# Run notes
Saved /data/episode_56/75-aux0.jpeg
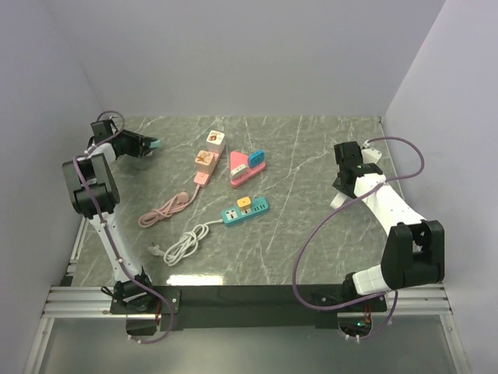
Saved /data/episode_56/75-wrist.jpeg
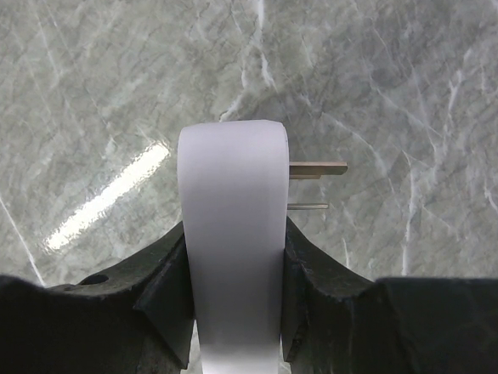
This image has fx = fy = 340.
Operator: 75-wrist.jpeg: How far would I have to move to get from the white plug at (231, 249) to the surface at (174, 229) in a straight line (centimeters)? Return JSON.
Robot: {"answer_cm": 2.4}
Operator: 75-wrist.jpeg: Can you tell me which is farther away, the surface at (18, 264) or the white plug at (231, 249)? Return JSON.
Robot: {"answer": "surface at (18, 264)"}
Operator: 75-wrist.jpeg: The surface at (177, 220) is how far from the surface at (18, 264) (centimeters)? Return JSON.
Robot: {"answer_cm": 13.2}
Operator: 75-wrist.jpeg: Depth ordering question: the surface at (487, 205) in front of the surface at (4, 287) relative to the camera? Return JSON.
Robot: {"answer": false}
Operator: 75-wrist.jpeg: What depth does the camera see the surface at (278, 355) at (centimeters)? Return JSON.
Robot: {"answer_cm": 13.4}
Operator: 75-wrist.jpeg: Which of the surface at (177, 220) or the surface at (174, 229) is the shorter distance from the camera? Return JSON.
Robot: {"answer": "surface at (174, 229)"}
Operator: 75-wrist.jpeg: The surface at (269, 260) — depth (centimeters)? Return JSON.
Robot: {"answer_cm": 11.1}
